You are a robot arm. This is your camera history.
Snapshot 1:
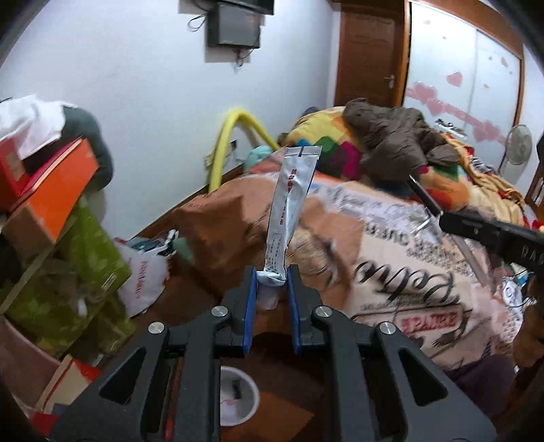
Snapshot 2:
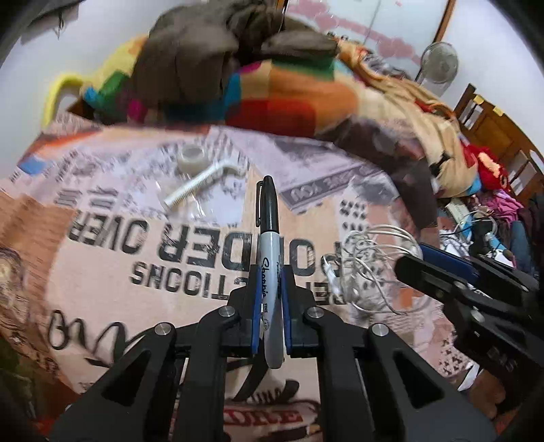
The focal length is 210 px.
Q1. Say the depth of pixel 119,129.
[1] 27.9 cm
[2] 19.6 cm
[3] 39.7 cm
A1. 1

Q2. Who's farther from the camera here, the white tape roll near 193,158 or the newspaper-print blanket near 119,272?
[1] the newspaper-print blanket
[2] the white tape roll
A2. 2

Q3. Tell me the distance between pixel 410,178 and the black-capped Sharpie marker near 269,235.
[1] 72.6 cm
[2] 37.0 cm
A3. 2

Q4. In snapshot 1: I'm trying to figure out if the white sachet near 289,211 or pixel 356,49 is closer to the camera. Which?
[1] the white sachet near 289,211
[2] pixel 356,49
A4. 1

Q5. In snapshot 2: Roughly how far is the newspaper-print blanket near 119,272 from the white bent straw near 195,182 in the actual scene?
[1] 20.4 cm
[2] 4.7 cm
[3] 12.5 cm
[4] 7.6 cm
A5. 3

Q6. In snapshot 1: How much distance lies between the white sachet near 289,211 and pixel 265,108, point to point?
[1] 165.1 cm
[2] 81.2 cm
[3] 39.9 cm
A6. 1

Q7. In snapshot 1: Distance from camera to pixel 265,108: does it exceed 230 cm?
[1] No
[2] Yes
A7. 1

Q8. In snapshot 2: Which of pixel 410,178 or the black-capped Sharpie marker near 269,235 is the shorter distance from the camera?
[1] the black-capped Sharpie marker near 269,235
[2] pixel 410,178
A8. 1

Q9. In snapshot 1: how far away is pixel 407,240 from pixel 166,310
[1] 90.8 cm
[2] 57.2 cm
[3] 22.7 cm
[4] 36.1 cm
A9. 1

